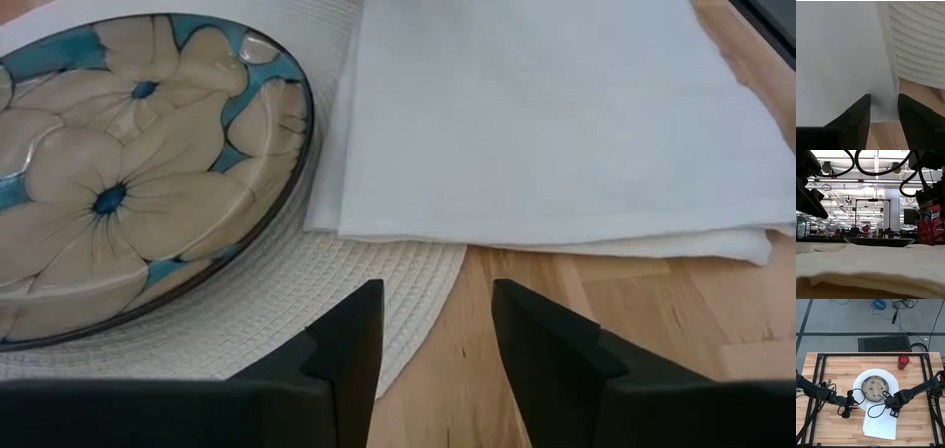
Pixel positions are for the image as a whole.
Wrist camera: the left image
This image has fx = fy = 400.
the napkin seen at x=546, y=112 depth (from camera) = 0.240 m.
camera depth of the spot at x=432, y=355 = 0.169 m.
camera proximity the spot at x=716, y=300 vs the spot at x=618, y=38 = The spot at x=716, y=300.
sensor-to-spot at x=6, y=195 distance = 0.203 m.
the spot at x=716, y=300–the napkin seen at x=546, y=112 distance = 0.131 m.
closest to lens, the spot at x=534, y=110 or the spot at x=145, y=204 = The spot at x=145, y=204.
